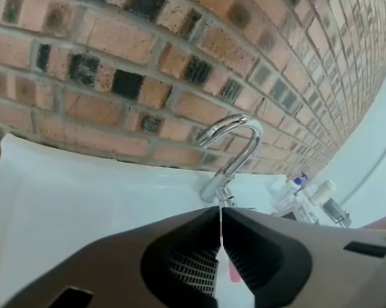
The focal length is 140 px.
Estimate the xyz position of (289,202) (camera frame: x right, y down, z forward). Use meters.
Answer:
(0.380, 0.214, 0.456)

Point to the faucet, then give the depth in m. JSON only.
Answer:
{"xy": [219, 182], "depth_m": 0.339}

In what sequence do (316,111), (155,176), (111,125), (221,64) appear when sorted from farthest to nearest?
(316,111), (155,176), (111,125), (221,64)

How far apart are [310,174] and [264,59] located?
3.958ft

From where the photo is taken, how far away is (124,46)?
0.527 feet

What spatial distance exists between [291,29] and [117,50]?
0.328 meters

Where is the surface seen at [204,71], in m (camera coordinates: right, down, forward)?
(0.015, -0.143, 0.212)

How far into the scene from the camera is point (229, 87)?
0.795ft

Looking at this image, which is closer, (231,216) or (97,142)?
(231,216)

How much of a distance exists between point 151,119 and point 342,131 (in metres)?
1.152

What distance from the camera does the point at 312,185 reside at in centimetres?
98.0

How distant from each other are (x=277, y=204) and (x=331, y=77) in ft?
1.821

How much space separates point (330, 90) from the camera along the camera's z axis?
0.306 m

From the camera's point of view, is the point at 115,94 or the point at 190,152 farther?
the point at 190,152

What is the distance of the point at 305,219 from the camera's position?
0.216m

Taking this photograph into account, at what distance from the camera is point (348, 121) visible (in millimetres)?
544

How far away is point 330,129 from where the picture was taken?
1.667ft

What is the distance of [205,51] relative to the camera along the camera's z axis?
0.187 metres
